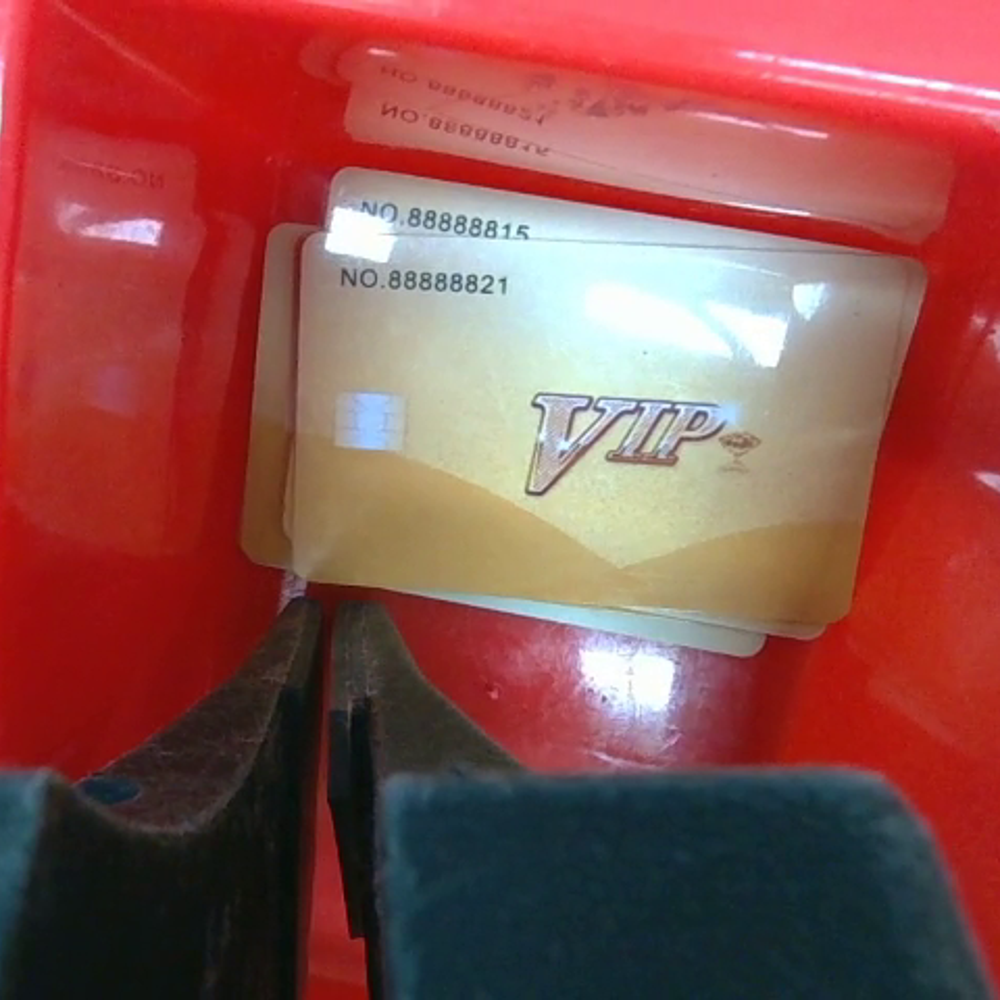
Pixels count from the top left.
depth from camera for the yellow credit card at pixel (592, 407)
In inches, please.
It's about 5.1 inches away.
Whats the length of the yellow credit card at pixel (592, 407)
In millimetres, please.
83 millimetres or so.
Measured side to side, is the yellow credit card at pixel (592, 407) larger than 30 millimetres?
yes
